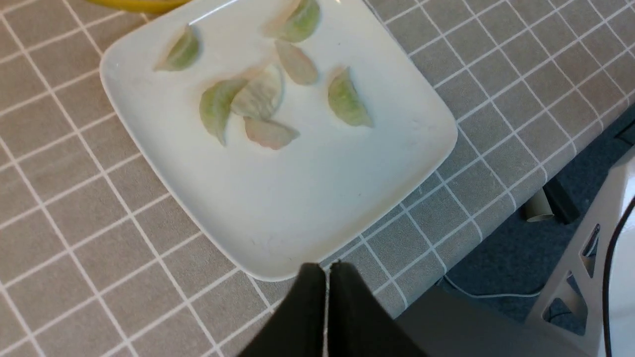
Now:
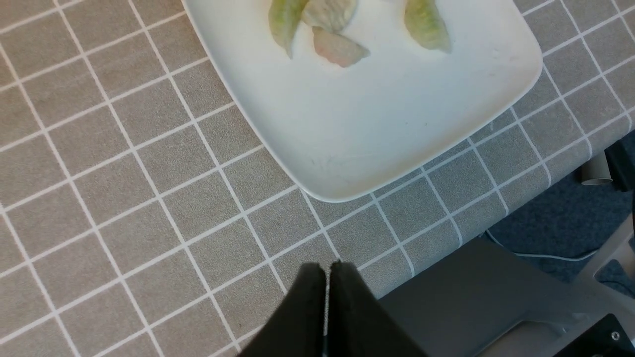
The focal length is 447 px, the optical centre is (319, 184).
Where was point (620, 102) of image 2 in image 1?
[534, 156]
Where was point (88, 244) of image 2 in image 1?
[23, 353]
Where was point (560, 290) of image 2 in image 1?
[514, 334]
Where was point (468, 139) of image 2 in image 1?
[400, 204]
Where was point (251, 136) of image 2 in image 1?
[190, 223]
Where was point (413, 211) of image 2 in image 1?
hidden
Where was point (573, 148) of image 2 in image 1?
[498, 202]
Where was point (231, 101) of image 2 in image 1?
[167, 191]
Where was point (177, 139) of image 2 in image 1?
[115, 234]
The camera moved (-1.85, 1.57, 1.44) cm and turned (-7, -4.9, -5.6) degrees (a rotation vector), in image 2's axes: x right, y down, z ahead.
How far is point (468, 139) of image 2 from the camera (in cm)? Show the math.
In image 1: (400, 204)
Lens distortion: small
Without the rotation = (400, 204) rotated by (7, 4.9, 5.6) degrees = (441, 159)
Disparity in x = 441 − 468 = -27 px
Pixels from centre = 441 − 319 = 122 px
Depth = (focal length × move right − pixels from centre × move ahead) / disparity = (447 × (-1.85) − 122 × 1.44) / (-27) = (-826.95 − 175.68) / (-27) = -1002.63 / (-27) = 37.1 cm
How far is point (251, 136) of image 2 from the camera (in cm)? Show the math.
In image 1: (190, 223)
Lens distortion: small
Without the rotation = (190, 223) rotated by (7, 4.9, 5.6) degrees = (230, 157)
Disparity in x = 230 − 251 = -21 px
Pixels from centre = 230 − 319 = -89 px
Depth = (focal length × move right − pixels from centre × move ahead) / disparity = (447 × (-1.85) − (-89) × 1.44) / (-21) = (-826.95 − (-128.16)) / (-21) = -698.79 / (-21) = 33.3 cm
